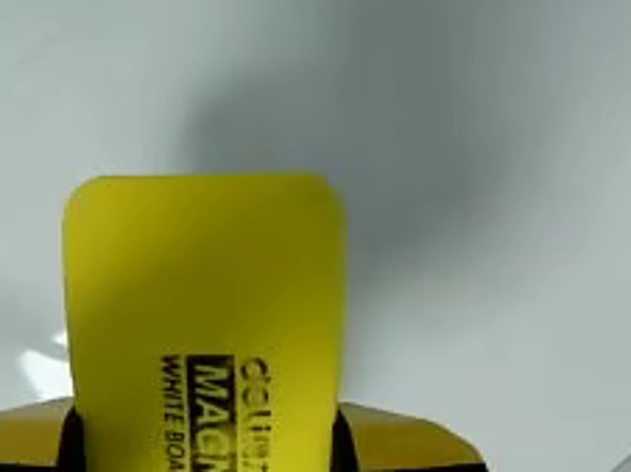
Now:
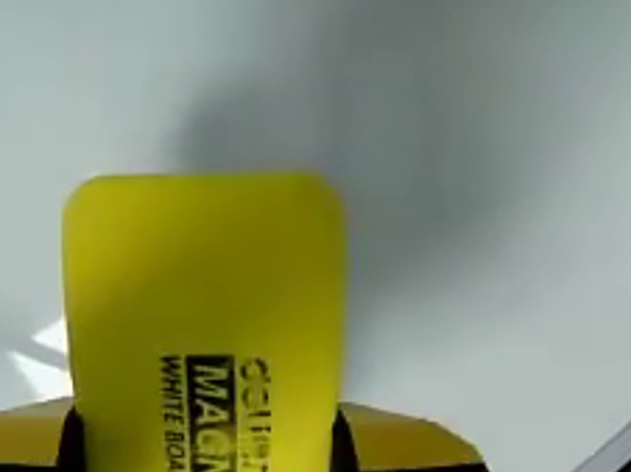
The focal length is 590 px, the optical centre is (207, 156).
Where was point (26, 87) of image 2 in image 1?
[42, 103]
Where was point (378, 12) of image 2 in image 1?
[384, 32]
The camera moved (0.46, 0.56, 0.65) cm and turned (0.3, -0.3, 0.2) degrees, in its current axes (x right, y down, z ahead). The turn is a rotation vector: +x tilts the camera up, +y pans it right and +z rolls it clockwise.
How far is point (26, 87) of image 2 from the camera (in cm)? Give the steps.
Same point in image 1: (42, 103)
Lens distortion: too large to triangulate
Depth: about 17.9 cm
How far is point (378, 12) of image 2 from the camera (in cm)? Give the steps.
Same point in image 1: (384, 32)
Lens distortion: too large to triangulate
Depth: about 17.5 cm
